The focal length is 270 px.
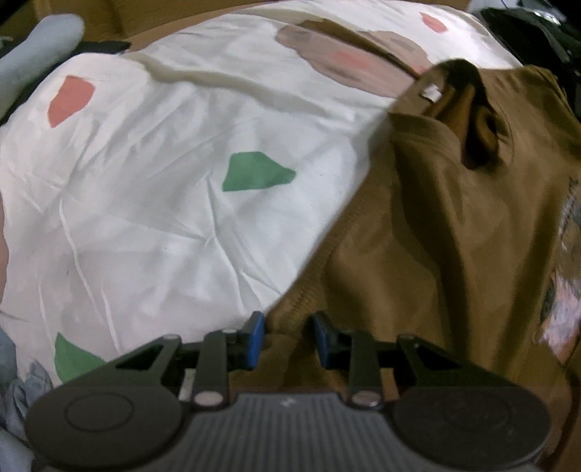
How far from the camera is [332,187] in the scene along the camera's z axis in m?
0.193

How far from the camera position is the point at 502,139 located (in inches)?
7.08

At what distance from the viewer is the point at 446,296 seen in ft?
0.517

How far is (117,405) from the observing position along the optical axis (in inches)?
1.94

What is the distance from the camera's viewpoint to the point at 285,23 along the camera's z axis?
0.854ft

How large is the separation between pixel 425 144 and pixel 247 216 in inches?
5.44

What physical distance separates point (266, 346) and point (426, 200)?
5.47 inches

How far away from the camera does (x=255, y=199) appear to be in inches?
7.50

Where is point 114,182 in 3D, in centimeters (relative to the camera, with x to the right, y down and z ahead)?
(-15.8, -6.5, 19.8)

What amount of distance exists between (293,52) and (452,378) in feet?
1.033

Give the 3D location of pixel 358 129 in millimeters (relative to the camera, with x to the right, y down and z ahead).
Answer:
(59, -108, 209)

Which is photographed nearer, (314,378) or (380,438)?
(380,438)

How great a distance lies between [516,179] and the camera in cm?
17.5

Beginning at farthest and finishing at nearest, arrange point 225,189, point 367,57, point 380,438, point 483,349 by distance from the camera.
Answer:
point 367,57 → point 225,189 → point 483,349 → point 380,438

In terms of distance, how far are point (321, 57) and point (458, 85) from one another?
152mm

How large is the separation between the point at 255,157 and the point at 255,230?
2.42 inches

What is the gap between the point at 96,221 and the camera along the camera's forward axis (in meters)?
0.188

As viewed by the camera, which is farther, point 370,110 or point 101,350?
point 370,110

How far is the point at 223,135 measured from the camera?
0.208m

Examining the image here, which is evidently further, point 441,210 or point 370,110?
point 370,110

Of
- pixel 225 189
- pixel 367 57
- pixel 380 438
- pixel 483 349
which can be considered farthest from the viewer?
pixel 367 57

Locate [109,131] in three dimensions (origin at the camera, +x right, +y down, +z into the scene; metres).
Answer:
(-0.189, -0.129, 0.213)

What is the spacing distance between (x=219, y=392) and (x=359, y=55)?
32.7 centimetres
